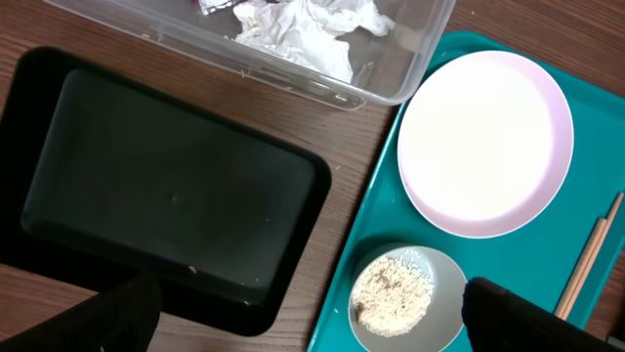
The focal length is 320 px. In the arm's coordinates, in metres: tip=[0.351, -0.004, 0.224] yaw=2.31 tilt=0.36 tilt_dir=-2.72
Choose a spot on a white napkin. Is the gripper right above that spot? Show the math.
White napkin: pixel (304, 30)
Where the gripper would land: (285, 183)
Error right in the picture ~ 0.014 m
Error up in the picture ~ 0.137 m
Picture right, in the arm's axes = (cos(yaw), sin(yaw)) = (cos(2.31), sin(2.31)) = (-0.674, 0.739)
Picture up, in the arm's axes = (-sin(yaw), cos(yaw)) = (-0.739, -0.674)
Move = error right * picture right + error up * picture up = 0.014 * (-0.674, 0.739) + 0.137 * (-0.739, -0.674) = (-0.111, -0.082) m
Target = tip + move = (0.351, -0.004) + (-0.111, -0.082) = (0.240, -0.086) m
Distance to move = sqrt((-0.111)**2 + (-0.082)**2) = 0.138 m
Lined up (within 0.02 m)? 0.138 >= 0.02, so no
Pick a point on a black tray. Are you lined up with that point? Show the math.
Black tray: pixel (167, 186)
Where the gripper would land: (285, 183)
Error right in the picture ~ -0.116 m
Error up in the picture ~ -0.003 m
Picture right, in the arm's axes = (cos(yaw), sin(yaw)) = (cos(2.31), sin(2.31)) = (-0.674, 0.739)
Picture up, in the arm's axes = (-sin(yaw), cos(yaw)) = (-0.739, -0.674)
Move = error right * picture right + error up * picture up = -0.116 * (-0.674, 0.739) + (-0.003) * (-0.739, -0.674) = (0.080, -0.084) m
Target = tip + move = (0.351, -0.004) + (0.080, -0.084) = (0.431, -0.088) m
Distance to move = sqrt(0.080**2 + (-0.084)**2) = 0.116 m
Lined up (within 0.02 m)? 0.116 >= 0.02, so no
